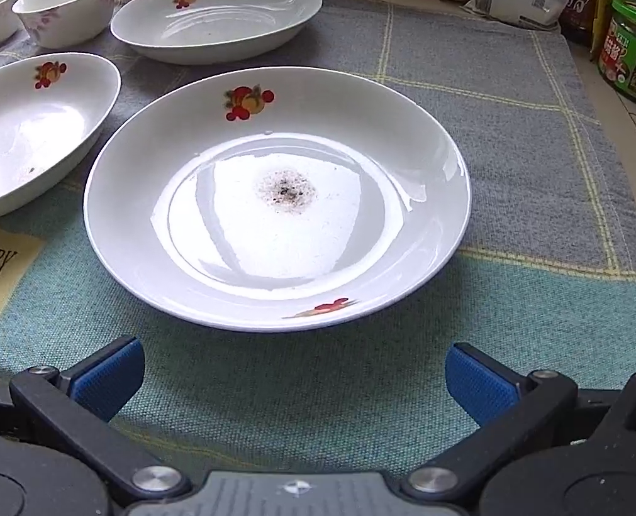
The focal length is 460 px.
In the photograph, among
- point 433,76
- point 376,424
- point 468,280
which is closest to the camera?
point 376,424

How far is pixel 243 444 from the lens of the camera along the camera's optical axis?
164 mm

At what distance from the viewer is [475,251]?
226 millimetres

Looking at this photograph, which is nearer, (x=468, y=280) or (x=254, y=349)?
(x=254, y=349)

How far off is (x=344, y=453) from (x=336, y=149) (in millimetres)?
165

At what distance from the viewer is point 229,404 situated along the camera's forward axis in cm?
17.5

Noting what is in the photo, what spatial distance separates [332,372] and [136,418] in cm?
8.1

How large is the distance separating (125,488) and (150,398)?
0.422 ft

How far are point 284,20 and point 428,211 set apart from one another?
0.26 metres

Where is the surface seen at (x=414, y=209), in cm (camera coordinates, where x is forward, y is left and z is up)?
(22.4, -4.7, 2.3)

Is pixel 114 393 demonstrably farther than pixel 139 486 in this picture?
Yes

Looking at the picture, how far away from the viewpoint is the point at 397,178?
24.2cm

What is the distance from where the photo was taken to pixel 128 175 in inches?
8.89

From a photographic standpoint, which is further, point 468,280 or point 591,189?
point 591,189

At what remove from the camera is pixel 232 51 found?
12.10 inches

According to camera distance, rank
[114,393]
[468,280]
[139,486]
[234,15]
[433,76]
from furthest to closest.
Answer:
1. [234,15]
2. [433,76]
3. [468,280]
4. [114,393]
5. [139,486]

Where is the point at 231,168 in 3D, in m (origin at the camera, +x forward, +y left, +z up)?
(0.251, 0.047, 0.049)

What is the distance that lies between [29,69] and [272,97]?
8.16 inches

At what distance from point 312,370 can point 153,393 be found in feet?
0.21

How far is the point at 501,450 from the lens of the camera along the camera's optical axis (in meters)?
0.07

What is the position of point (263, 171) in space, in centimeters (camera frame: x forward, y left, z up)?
(25.0, 2.9, 4.7)

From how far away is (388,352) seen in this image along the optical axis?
0.19 m

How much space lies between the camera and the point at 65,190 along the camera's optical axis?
24.6 centimetres
